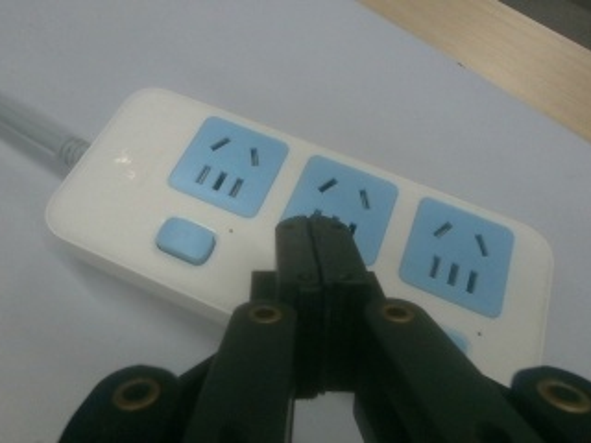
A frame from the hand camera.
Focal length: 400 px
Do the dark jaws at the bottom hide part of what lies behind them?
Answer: Yes, they cover part of it.
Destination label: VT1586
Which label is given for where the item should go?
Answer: Label VT1586
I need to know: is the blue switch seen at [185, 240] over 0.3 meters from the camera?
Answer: No
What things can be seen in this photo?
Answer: A white and blue power strip with a grey cord on a pale surface, a wood-coloured strip at the top right, and a black gripper.
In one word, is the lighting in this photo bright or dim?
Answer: Dim
